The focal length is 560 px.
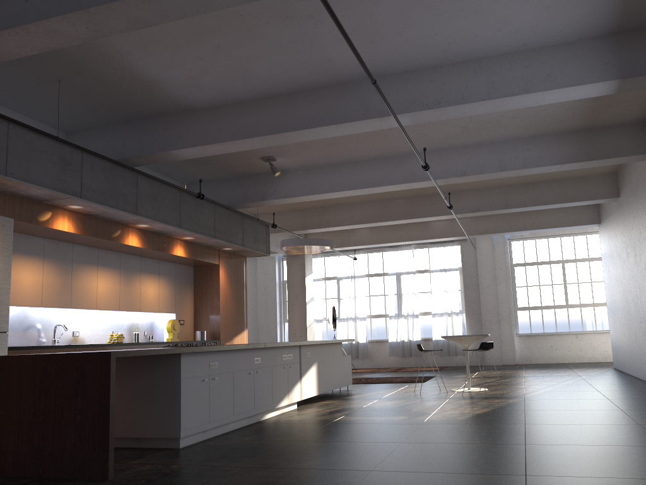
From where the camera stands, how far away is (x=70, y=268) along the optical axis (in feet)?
25.2

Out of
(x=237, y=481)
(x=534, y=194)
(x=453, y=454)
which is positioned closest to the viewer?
(x=237, y=481)

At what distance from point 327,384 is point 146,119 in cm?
500

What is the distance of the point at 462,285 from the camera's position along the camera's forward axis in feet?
56.6

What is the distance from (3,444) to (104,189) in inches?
132

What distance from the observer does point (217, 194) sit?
10.3m

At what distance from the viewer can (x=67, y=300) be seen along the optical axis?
7560 millimetres

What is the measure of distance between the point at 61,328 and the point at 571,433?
6.58 m

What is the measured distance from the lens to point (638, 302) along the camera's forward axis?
1000cm

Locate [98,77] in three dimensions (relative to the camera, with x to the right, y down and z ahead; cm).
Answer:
(-277, -197, 622)

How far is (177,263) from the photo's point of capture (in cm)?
1000

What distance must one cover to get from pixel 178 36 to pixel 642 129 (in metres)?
6.65

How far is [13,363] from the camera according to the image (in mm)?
4620

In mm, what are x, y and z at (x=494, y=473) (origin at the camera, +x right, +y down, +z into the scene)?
(1045, 1539, 3938)

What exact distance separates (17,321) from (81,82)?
311 cm

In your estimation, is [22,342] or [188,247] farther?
[188,247]

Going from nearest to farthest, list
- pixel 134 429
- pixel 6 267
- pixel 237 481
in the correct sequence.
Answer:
pixel 237 481 → pixel 134 429 → pixel 6 267

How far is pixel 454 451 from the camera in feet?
15.5

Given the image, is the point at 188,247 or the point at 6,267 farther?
the point at 188,247

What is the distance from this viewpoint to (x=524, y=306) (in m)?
16.8

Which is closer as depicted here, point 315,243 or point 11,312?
point 11,312

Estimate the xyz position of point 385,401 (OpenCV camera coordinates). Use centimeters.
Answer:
(58, 223, 848)

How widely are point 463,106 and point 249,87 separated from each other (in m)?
2.51
